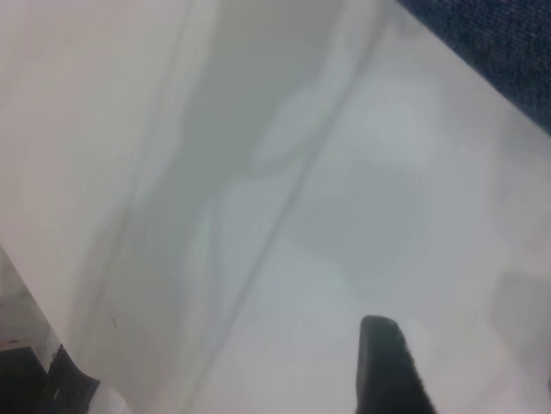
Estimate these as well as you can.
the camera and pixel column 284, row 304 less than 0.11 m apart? Nope
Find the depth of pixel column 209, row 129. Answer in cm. 29.2 cm
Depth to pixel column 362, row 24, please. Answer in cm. 22.5 cm
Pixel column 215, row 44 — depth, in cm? 28.8 cm
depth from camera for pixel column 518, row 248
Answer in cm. 18.4 cm
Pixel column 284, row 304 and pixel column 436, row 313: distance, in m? 0.077 m
